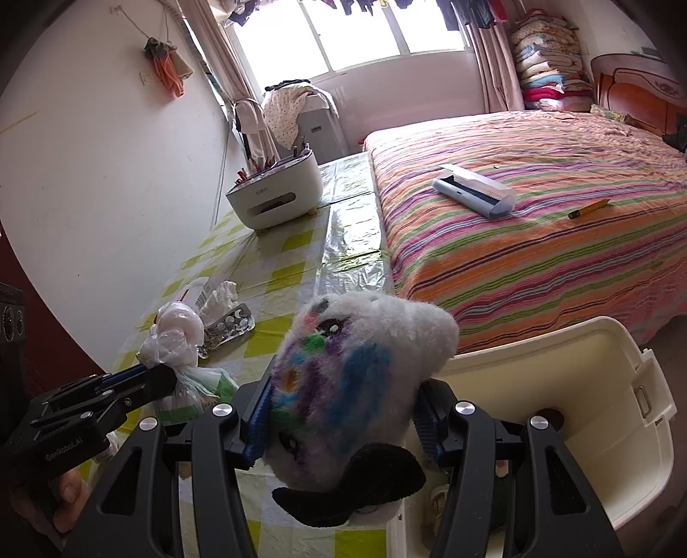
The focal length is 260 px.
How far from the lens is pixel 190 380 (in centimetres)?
13.4

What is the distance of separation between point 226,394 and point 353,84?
9.209ft

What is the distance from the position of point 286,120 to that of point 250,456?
7.256ft

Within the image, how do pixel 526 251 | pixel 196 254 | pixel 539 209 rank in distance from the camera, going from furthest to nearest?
1. pixel 196 254
2. pixel 539 209
3. pixel 526 251

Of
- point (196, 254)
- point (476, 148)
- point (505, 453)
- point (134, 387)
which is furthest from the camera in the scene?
point (196, 254)

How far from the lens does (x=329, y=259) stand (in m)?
0.371

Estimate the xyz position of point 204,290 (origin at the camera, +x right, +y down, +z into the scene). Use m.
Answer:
(-0.205, -0.002, 0.350)

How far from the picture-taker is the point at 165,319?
14.2 cm

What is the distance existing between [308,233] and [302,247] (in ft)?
0.160

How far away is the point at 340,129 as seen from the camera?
201.5 centimetres

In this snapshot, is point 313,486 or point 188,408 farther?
point 188,408

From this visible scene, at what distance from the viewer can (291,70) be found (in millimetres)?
1910

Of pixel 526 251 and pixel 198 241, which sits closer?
pixel 526 251

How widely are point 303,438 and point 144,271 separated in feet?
3.086

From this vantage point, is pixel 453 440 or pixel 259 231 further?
pixel 259 231

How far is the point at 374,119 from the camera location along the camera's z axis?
222.7cm

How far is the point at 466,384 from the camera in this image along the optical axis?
0.598ft

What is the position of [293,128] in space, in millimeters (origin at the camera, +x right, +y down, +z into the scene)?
(-399, -1295, 1784)

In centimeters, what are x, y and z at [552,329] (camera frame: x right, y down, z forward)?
(30.8, 5.6, 29.6)

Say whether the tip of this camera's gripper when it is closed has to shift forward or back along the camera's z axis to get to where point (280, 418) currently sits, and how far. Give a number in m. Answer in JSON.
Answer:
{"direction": "back", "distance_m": 0.044}

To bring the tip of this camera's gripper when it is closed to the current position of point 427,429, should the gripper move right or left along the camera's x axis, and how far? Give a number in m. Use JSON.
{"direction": "right", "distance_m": 0.026}

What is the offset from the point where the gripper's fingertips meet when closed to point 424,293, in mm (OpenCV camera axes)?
(89, -35, 160)

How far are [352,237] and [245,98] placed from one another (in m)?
1.672

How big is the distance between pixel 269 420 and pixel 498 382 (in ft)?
0.584

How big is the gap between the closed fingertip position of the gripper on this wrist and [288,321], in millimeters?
178

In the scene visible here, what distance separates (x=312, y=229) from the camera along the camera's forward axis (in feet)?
1.564

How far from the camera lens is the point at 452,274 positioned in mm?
282
